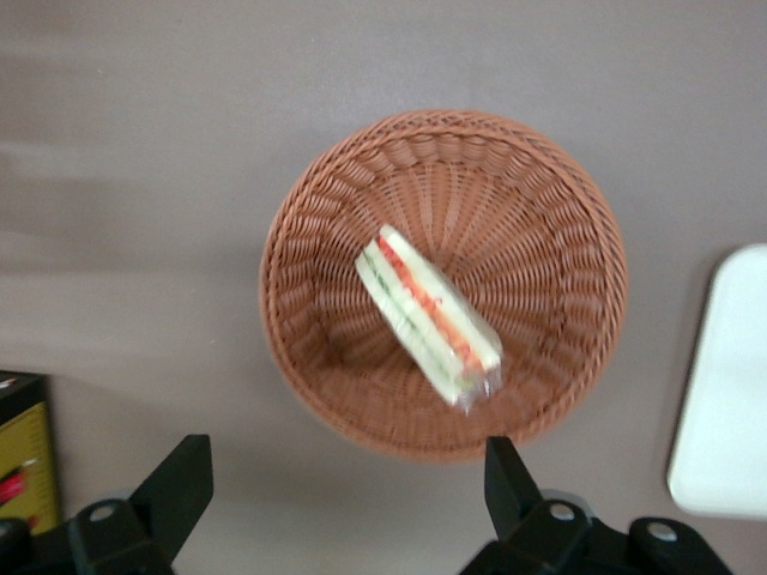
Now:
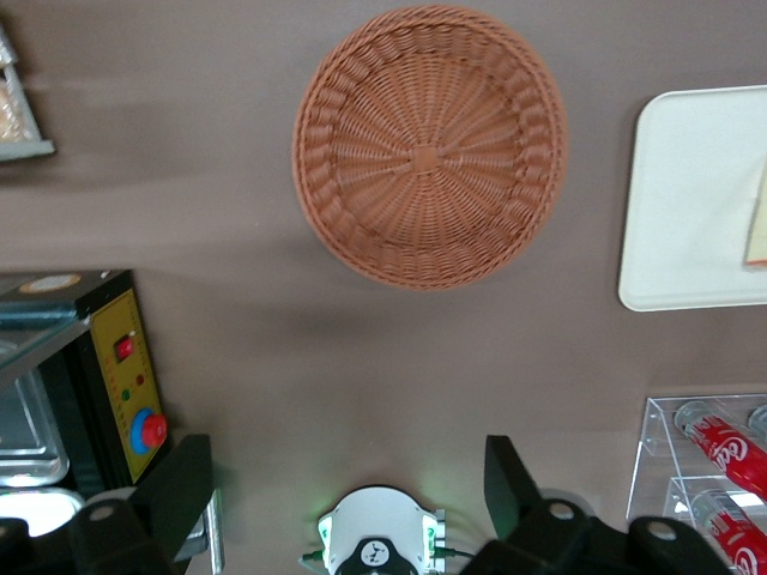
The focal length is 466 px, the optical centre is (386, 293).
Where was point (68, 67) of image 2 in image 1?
[0, 127]
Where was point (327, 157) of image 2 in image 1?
[309, 275]
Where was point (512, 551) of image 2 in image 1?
on the gripper
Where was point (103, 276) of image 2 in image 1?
[5, 385]
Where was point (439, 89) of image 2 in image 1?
[463, 208]
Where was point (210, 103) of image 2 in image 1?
[171, 190]
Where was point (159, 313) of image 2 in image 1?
[77, 432]
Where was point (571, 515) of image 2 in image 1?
on the gripper
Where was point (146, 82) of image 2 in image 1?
[95, 155]
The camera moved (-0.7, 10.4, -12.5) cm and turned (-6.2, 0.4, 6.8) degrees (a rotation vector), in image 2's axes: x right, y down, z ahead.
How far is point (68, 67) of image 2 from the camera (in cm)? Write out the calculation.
Match in image 1: (0, 127)
Lens distortion: small
With the camera's turn undone = (0, 127) rotated by (6.2, -0.4, -6.8) degrees = (-42, 117)
Parallax in x = -42 − 68 = -110 px
Pixels from centre = -42 − 386 = -428 px
Depth = (focal length × move right − pixels from centre × move ahead) ÷ parallax = (466 × (-0.7) − (-428) × (-12.5)) ÷ (-110) = (-326.2 − 5350) ÷ (-110) = -5676.2 ÷ (-110) = 51.6 cm
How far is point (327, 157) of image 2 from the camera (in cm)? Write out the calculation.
Match in image 1: (309, 275)
Lens distortion: small
With the camera's turn undone = (309, 275) rotated by (6.2, -0.4, -6.8) degrees = (300, 234)
Parallax in y = 234 − 157 = 77 px
Pixels from centre = 234 − 293 = -59 px
Depth = (focal length × move down − pixels from centre × move ahead) ÷ parallax = (466 × 10.4 − (-59) × (-12.5)) ÷ 77 = (4846.4 − 737.5) ÷ 77 = 4108.9 ÷ 77 = 53.4 cm
